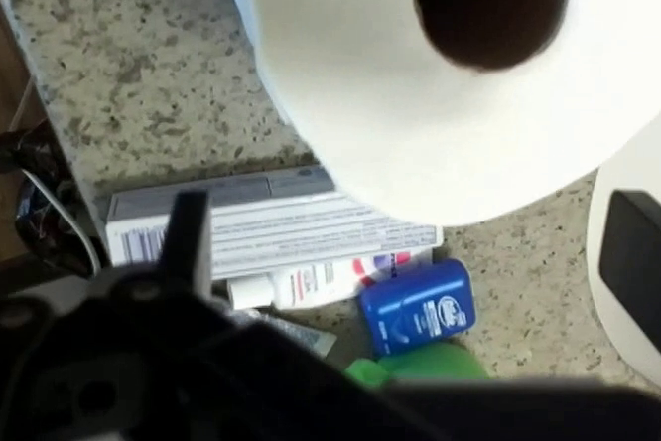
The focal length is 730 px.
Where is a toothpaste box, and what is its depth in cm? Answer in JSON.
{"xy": [286, 223], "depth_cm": 31.4}
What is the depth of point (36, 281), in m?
1.227
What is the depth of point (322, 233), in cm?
31.7
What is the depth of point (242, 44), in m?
0.314
